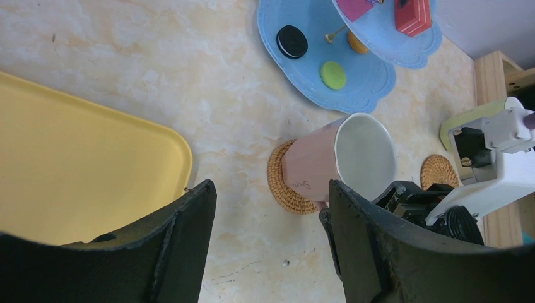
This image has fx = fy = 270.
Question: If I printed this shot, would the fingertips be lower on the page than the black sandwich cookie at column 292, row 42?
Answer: Yep

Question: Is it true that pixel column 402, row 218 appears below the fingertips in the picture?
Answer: Yep

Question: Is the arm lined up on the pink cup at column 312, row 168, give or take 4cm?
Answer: Nope

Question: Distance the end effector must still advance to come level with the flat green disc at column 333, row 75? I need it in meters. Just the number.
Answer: 0.26

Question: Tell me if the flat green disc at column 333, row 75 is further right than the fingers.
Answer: Yep

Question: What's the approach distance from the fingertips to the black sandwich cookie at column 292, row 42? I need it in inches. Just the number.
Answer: 11

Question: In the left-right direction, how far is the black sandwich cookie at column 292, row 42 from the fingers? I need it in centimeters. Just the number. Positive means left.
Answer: -3

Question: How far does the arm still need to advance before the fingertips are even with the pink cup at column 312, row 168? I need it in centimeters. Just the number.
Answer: 7

